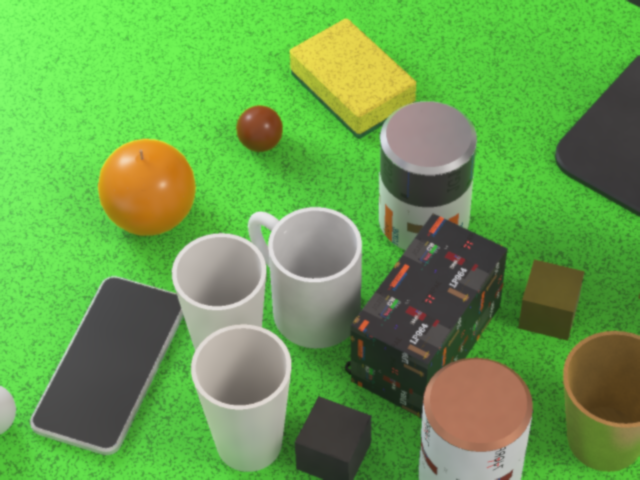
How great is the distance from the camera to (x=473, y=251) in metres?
1.202

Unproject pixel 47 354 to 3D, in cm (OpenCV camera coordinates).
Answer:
(-21.2, 8.9, 124.8)

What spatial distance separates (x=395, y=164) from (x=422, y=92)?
20.0 cm

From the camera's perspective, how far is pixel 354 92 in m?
1.364

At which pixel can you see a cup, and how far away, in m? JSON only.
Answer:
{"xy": [606, 396], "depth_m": 1.198}

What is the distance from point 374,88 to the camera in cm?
136.6

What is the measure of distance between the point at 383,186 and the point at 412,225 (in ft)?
0.127

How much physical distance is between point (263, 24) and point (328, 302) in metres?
0.359

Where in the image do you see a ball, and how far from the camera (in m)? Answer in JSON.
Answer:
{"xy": [259, 128], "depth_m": 1.337}

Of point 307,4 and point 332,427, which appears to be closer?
point 332,427

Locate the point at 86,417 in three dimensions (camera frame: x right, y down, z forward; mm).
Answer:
(-175, 133, 1204)

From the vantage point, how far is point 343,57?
1.388 m

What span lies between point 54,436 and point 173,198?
21.1 centimetres

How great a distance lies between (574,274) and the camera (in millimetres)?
1236

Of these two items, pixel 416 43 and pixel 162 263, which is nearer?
pixel 162 263

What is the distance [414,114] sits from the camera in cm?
124.4

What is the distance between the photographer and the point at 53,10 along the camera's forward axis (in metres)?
1.472

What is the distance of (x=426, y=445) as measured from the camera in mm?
1111

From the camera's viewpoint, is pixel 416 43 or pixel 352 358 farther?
pixel 416 43
